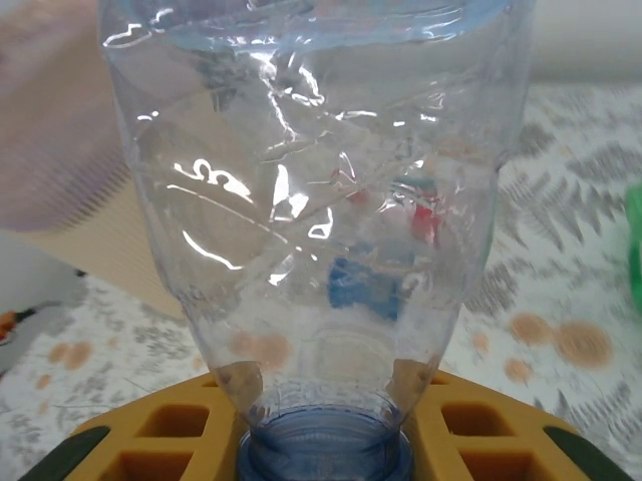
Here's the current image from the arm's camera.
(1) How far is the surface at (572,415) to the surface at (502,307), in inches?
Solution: Approximately 3.9 in.
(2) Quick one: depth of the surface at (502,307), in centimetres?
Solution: Around 36.5 cm.
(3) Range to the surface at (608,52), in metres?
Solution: I'd estimate 0.485 m.
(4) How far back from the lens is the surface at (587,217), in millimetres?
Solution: Its depth is about 385 mm.
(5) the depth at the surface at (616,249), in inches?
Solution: Roughly 14.1 in.
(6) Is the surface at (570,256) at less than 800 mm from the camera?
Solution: yes
